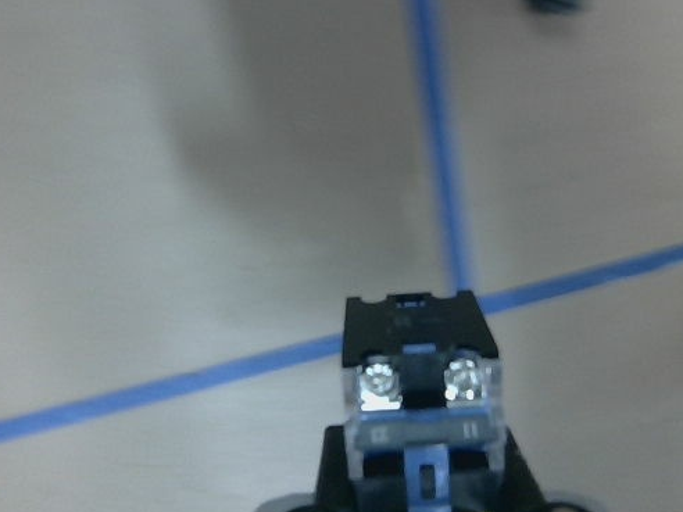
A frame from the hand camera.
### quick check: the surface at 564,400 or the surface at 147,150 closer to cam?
The surface at 147,150.

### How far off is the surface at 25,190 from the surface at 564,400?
10.2 inches.

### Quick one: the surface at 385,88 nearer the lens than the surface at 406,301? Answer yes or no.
No.

